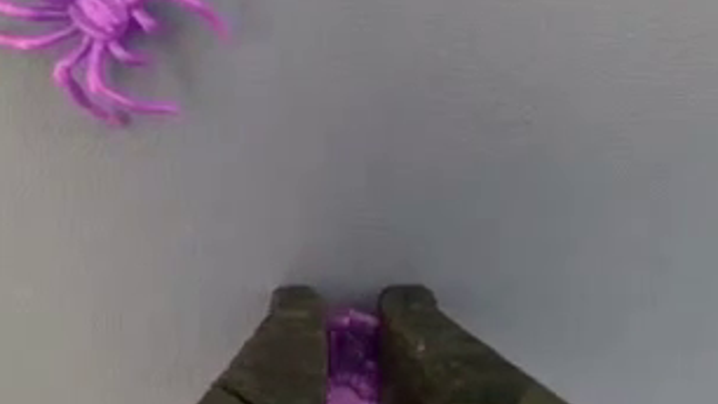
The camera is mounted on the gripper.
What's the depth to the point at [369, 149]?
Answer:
~9.5 cm.
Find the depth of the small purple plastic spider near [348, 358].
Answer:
~10.3 cm.
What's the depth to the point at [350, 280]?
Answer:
~10.1 cm.
